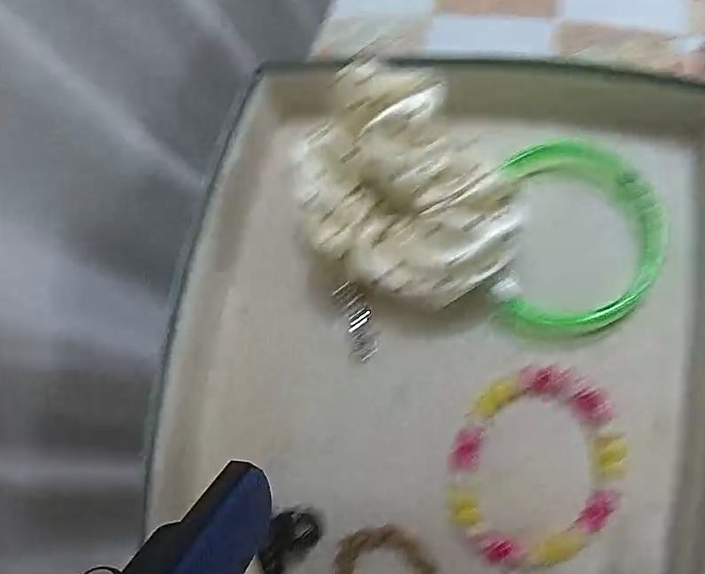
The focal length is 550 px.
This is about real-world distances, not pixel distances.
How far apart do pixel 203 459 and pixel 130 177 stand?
34.5 centimetres

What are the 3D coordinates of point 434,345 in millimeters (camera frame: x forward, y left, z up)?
(212, -32, -23)

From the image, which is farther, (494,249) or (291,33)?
(291,33)

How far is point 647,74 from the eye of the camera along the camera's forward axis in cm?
17.8

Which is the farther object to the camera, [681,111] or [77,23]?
[77,23]

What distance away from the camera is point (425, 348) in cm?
21.3

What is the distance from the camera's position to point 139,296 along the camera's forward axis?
0.594 meters

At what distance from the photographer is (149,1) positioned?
0.430 meters

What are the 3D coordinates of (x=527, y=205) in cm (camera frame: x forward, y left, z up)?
(21.3, -7.0, 3.4)

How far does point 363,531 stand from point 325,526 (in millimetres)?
17

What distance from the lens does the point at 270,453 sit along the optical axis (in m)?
0.228

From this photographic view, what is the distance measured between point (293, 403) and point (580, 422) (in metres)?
0.118

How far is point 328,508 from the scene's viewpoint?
21.1 centimetres

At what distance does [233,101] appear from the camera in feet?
1.911

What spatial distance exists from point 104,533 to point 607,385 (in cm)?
57.7

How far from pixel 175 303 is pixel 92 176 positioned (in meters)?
0.305

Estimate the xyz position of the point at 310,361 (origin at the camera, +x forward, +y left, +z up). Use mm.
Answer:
(231, 18, -31)

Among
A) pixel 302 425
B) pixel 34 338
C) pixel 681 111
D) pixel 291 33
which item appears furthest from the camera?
pixel 291 33

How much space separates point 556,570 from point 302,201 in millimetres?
167

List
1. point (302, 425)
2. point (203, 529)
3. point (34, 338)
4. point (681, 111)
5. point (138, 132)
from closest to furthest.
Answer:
point (203, 529) → point (681, 111) → point (302, 425) → point (34, 338) → point (138, 132)

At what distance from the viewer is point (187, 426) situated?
23.9cm

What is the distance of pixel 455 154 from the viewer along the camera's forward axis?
0.635 feet

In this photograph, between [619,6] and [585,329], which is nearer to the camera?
[585,329]
